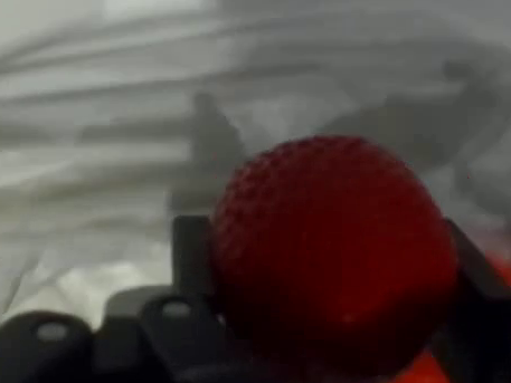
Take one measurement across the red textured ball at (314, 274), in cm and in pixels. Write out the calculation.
Real size ≈ 4.3 cm
Edges: (213, 276), (456, 272)
Apparent size = sqrt((456 - 213)^2 + (276 - 272)^2) = 243 px
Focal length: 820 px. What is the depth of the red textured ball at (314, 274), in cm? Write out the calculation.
Depth = focal length * real size / apparent size = 820 * 4.3 / 243 = 14.5 cm
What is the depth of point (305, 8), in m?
0.233
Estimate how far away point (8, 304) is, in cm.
21.3
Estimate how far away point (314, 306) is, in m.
0.133
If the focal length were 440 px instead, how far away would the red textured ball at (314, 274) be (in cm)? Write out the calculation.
Depth = focal length * real size / apparent size = 440 * 4.3 / 243 = 7.8 cm
